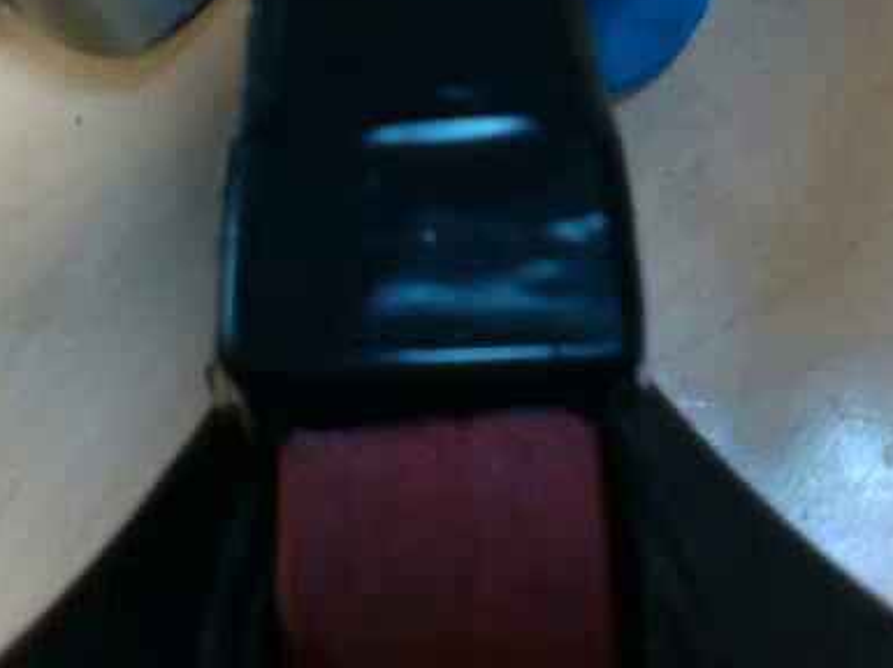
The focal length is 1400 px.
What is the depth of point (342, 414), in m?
0.084
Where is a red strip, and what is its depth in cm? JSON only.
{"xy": [441, 541], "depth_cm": 8.2}
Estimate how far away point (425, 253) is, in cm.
8.6
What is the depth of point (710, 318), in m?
0.246
